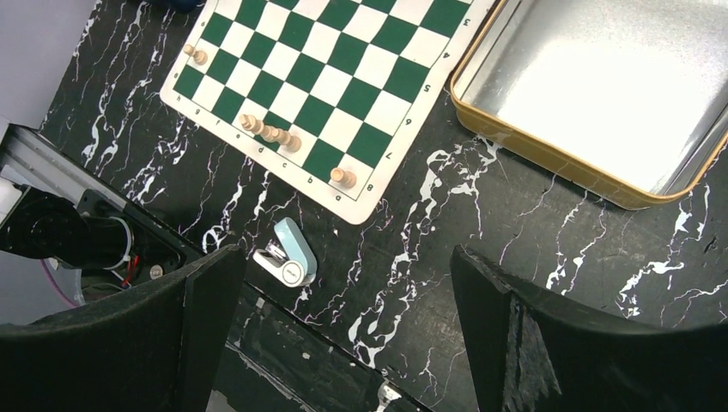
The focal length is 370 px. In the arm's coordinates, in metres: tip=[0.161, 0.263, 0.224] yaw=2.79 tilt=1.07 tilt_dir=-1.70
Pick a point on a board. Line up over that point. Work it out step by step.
Board: at (335, 68)
Where the gripper would land: (436, 260)
Gap right in the image: about -0.098 m
Gap up in the image: about 0.205 m
Image right, in the arm's axes = (cos(yaw), sin(yaw)) = (cos(2.79), sin(2.79)) = (-0.939, 0.344)
Image up, in the arm's axes = (-sin(yaw), cos(yaw)) = (-0.344, -0.939)
Move = gap right * image right + gap up * image up = -0.098 * (-0.939, 0.344) + 0.205 * (-0.344, -0.939) = (0.022, -0.226) m
Target = tip + move = (0.161, 0.263) + (0.022, -0.226) = (0.183, 0.037) m
Distance to move = sqrt(0.022^2 + (-0.226)^2) = 0.227 m
Lined up already (within 0.02 m)? 0.227 >= 0.02, so no
